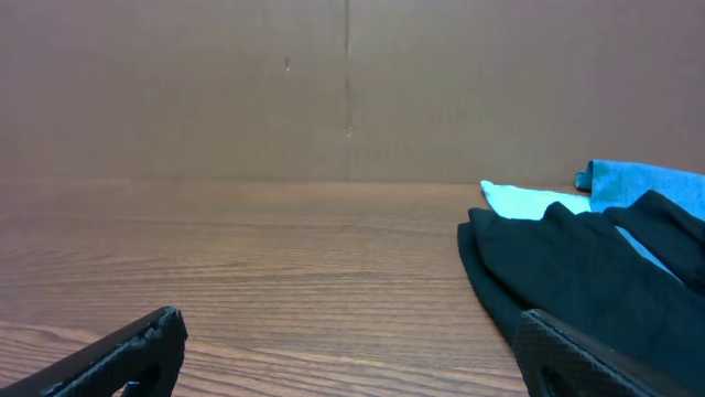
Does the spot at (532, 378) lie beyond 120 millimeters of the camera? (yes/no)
No.
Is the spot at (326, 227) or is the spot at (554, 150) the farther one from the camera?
The spot at (554, 150).
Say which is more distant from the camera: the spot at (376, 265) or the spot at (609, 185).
The spot at (609, 185).
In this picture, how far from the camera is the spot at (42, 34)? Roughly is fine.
620 millimeters.
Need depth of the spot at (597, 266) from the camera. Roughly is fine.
345 millimeters.
